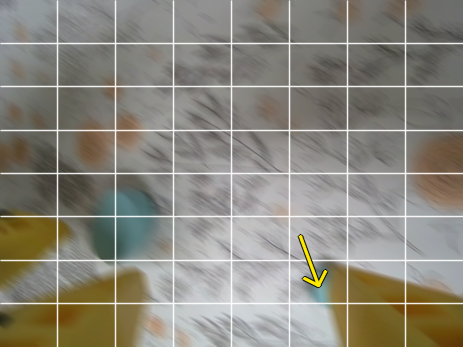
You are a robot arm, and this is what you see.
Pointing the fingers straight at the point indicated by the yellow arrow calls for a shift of 5 cm to the right and 6 cm down.
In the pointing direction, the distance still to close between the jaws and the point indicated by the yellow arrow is 5 cm.
